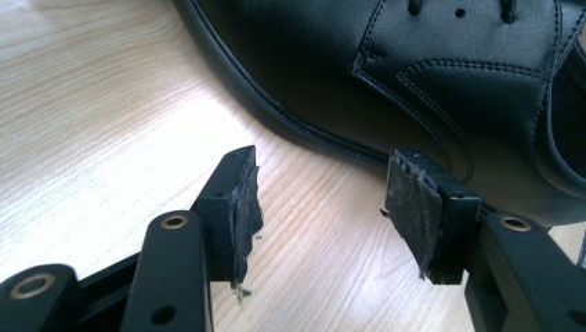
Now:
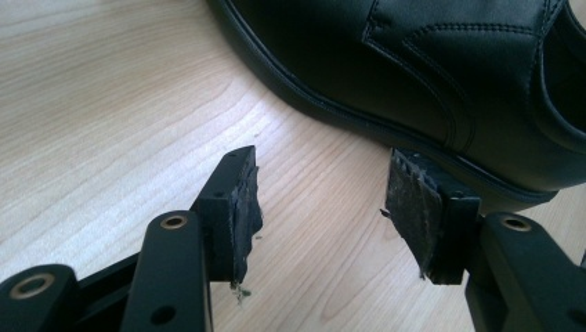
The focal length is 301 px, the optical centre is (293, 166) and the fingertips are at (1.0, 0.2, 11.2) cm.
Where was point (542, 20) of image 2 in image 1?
[551, 61]
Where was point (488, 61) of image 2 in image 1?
[491, 103]
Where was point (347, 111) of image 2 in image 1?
[335, 141]
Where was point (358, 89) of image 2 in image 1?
[349, 121]
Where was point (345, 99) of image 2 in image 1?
[336, 129]
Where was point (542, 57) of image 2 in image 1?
[550, 103]
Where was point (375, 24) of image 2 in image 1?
[367, 55]
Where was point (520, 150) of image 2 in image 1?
[520, 192]
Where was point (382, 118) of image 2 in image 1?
[375, 149]
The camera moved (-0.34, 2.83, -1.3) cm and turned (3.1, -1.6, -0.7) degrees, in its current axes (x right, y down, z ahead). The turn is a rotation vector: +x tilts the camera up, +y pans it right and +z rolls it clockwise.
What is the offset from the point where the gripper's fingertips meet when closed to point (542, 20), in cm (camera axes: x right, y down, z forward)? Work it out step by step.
Same point in image 1: (551, 61)
Lens distortion: small
Corrected for the turn = (551, 61) rotated by (-3.1, 1.6, 0.7) degrees = (562, 80)
Disparity in y = 80 - 20 = 60 px
Pixels from centre = 80 - 166 = -86 px
Depth = (focal length * move down - pixels from centre * move ahead) / disparity = (301 * 2.83 - (-86) * (-1.3)) / 60 = (851.83 - 111.8) / 60 = 740.03 / 60 = 12.3 cm
Right of the camera = (x - centre x) * depth / focal length = (542 - 293) * 12.3 / 301 = 10.2 cm
Down from the camera = (y - centre y) * depth / focal length = (20 - 166) * 12.3 / 301 = -6.0 cm
From the fingertips = (right, down, depth) - fingertips = (10.2, -6.0, 12.3) - (1.0, 0.2, 11.2) = (9.2, -6.2, 1.1) cm
Between the fingers? no
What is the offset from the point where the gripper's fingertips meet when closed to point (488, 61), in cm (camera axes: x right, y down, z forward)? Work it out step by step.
Same point in image 1: (491, 103)
Lens distortion: small
Corrected for the turn = (491, 103) rotated by (-3.1, 1.6, 0.7) degrees = (502, 121)
Disparity in y = 121 - 61 = 60 px
Pixels from centre = 121 - 166 = -45 px
Depth = (focal length * move down - pixels from centre * move ahead) / disparity = (301 * 2.83 - (-45) * (-1.3)) / 60 = (851.83 - 58.5) / 60 = 793.33 / 60 = 13.2 cm
Right of the camera = (x - centre x) * depth / focal length = (488 - 293) * 13.2 / 301 = 8.6 cm
Down from the camera = (y - centre y) * depth / focal length = (61 - 166) * 13.2 / 301 = -4.6 cm
From the fingertips = (right, down, depth) - fingertips = (8.6, -4.6, 13.2) - (1.0, 0.2, 11.2) = (7.6, -4.8, 2.0) cm
Between the fingers? no
